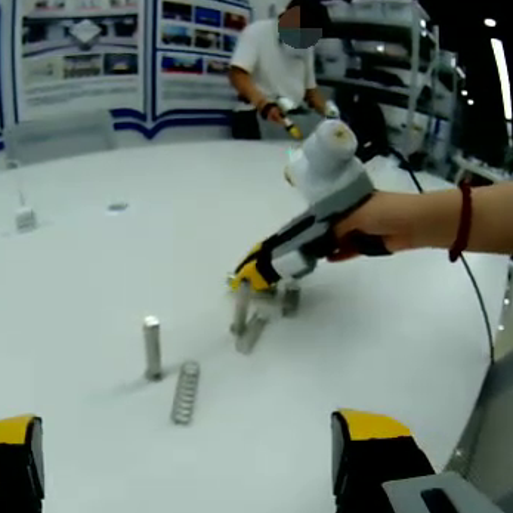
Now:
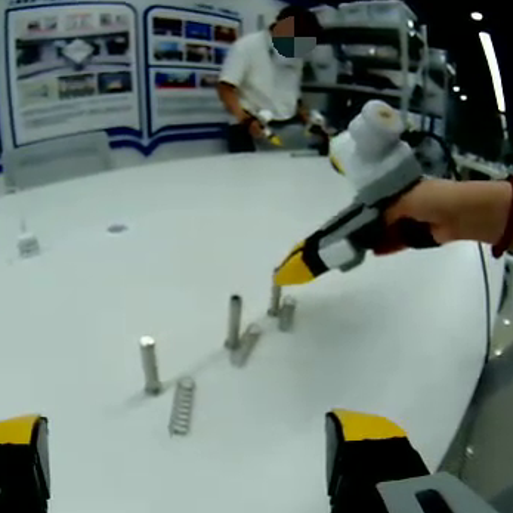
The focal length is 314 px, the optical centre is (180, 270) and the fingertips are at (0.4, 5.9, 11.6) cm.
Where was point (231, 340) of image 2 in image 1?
[237, 325]
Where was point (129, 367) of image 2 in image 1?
[129, 351]
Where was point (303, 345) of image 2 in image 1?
[309, 335]
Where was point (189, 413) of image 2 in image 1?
[192, 402]
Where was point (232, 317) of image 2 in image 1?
[239, 300]
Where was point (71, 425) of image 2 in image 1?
[67, 411]
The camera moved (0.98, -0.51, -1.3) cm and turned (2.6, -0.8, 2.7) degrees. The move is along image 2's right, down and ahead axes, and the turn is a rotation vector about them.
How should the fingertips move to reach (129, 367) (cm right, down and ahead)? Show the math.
Match in image 1: (129, 351)
Lens distortion: small
With the camera's turn undone = (129, 351) rotated by (-2.6, 0.8, -2.7) degrees = (137, 368)
Disparity in x = 137 - 129 = 8 px, too small to triangulate
Depth ~ 28.9 cm
Right of the camera ~ -5.0 cm
Down from the camera ~ 9.3 cm
From the fingertips = (right, down, depth) - fingertips = (-5.0, 9.3, 28.9) - (0.4, 5.9, 11.6) = (-5.4, 3.4, 17.3) cm
Would the fingertips close on that exact spot? no
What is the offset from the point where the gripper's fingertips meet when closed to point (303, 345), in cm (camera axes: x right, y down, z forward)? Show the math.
Match in image 1: (309, 335)
Lens distortion: large, but it mostly cancels out here
With the camera's turn undone = (309, 335) rotated by (-2.6, 0.8, -2.7) degrees = (319, 344)
Disparity in x = 319 - 303 = 16 px
Pixels from centre = 319 - 180 = 139 px
Depth = (focal length * move right - pixels from centre * move ahead) / disparity = (314 * 0.98 - 139 * (-1.3)) / 16 = (307.72 - (-180.7)) / 16 = 488.42 / 16 = 30.5 cm
Right of the camera ~ 12.9 cm
Down from the camera ~ 7.9 cm
From the fingertips = (right, down, depth) - fingertips = (12.9, 7.9, 30.5) - (0.4, 5.9, 11.6) = (12.5, 2.0, 18.9) cm
Would the fingertips close on that exact spot? no
